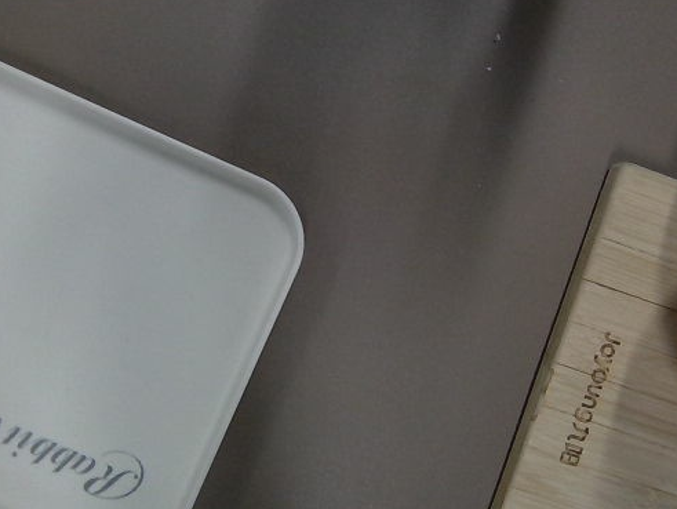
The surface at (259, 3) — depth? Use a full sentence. From the lens, the surface at (259, 3) is about 32.9 centimetres away.
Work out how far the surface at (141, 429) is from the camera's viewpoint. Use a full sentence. The image puts the surface at (141, 429) at a depth of 33.3 centimetres.
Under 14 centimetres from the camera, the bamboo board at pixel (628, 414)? nope
